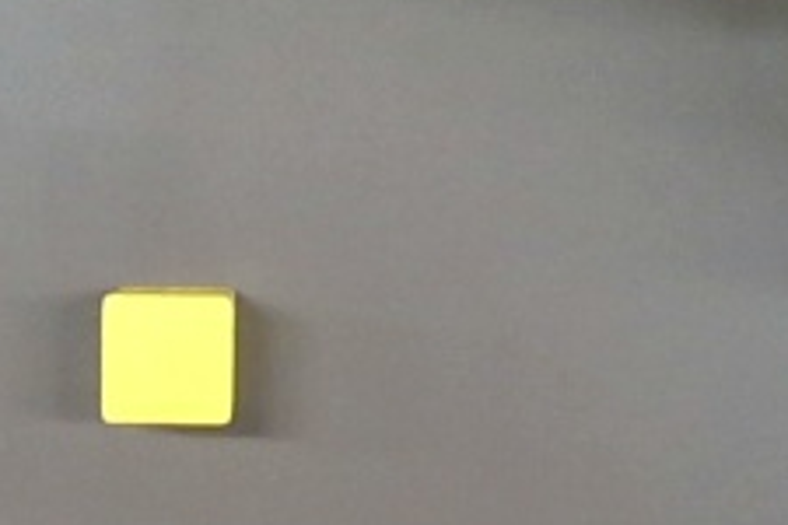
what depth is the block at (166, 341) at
About 0.508 metres.
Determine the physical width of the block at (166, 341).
roughly 0.049 metres
